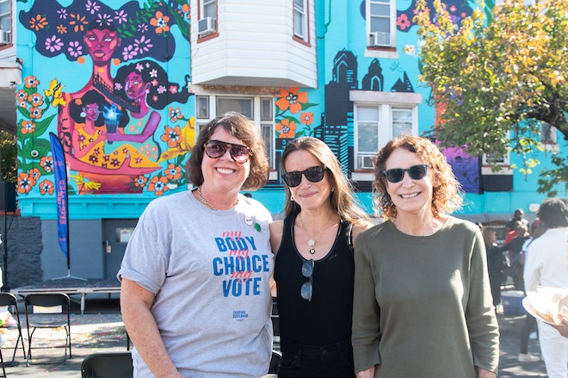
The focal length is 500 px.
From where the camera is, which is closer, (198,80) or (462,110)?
(462,110)

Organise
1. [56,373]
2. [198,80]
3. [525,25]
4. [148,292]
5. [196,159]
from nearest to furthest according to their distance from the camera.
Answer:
[148,292], [196,159], [56,373], [525,25], [198,80]

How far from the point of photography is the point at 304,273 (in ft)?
8.04

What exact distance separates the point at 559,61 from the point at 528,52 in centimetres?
68

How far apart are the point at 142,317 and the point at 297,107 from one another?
1090 centimetres

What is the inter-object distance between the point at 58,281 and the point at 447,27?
9.72m

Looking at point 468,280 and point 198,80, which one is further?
point 198,80

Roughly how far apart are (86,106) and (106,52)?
1417 millimetres

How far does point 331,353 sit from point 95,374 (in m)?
1.39

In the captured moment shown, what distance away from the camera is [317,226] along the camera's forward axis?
8.70 ft

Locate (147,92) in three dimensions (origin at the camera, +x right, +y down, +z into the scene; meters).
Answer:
(-3.35, -2.37, 12.19)

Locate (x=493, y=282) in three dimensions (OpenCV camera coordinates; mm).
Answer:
(3150, 1410, 7465)

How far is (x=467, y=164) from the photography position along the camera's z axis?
1345 cm

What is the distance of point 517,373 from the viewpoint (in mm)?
5676

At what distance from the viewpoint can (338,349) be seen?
241 centimetres

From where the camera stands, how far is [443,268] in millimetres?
2266

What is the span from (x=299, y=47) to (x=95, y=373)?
10605 mm

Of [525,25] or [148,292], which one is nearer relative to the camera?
[148,292]

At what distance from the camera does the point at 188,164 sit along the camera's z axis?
2.56 m

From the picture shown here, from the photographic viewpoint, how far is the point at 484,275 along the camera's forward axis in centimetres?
233

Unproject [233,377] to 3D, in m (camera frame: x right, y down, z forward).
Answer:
(-0.22, 0.83, 2.19)

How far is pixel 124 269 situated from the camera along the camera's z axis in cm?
213

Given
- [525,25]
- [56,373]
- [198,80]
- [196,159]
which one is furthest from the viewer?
[198,80]
